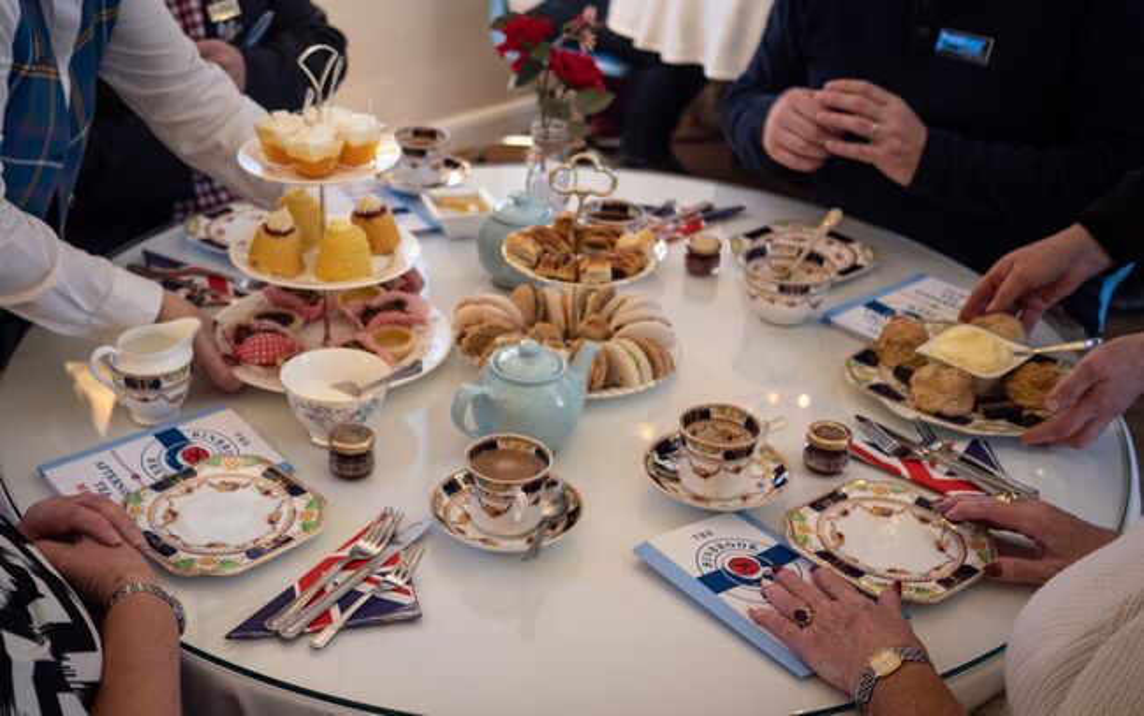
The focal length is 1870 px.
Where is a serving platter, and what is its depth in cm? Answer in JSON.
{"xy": [338, 331], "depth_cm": 196.3}
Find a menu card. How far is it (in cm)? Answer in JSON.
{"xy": [157, 454], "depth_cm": 173.9}
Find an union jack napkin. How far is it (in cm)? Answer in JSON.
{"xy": [366, 613], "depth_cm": 155.5}
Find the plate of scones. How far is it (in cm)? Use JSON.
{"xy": [958, 375], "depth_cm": 184.6}
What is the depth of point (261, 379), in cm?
185.3
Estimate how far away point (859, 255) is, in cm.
221.7
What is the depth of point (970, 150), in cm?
226.2
